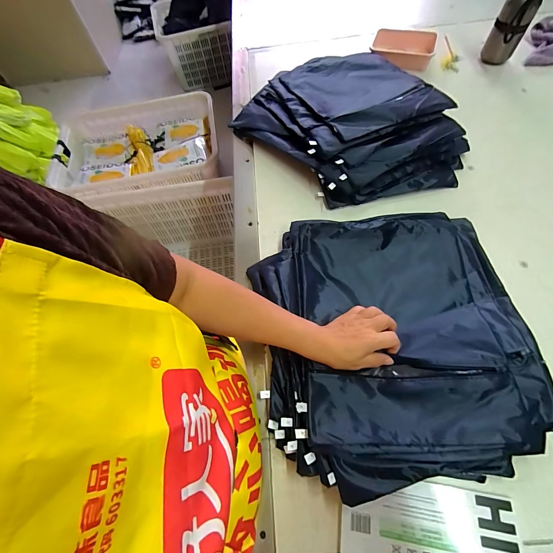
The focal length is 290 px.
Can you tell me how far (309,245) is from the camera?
505mm

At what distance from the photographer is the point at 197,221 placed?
1.40 m

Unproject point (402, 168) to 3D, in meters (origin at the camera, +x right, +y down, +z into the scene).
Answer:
(0.257, -0.221, 0.578)

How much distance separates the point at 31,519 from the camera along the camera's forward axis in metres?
0.14

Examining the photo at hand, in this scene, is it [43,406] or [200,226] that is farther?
[200,226]

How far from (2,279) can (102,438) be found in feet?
0.34

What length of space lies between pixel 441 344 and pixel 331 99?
0.59 m

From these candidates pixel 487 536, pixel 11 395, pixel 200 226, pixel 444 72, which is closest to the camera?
pixel 11 395

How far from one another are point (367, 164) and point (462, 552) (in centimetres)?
59.3

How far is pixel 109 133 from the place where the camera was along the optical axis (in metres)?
1.51

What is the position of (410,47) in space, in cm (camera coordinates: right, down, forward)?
(38.7, -66.1, 80.0)

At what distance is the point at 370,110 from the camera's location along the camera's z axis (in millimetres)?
581

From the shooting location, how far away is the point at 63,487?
150 millimetres

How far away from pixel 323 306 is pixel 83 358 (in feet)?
1.17

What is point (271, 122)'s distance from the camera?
67.5cm

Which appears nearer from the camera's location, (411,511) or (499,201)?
(411,511)

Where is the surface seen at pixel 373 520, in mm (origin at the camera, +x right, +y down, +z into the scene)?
(122, 306, 377)

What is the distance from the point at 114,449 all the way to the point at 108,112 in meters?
1.87

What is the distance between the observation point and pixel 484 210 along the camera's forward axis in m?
0.56

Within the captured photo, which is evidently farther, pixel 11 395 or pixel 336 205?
pixel 336 205

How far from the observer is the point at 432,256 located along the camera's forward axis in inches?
19.58

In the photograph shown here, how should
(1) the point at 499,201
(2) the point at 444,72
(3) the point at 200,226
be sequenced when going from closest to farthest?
1. (1) the point at 499,201
2. (2) the point at 444,72
3. (3) the point at 200,226

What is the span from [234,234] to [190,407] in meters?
1.31
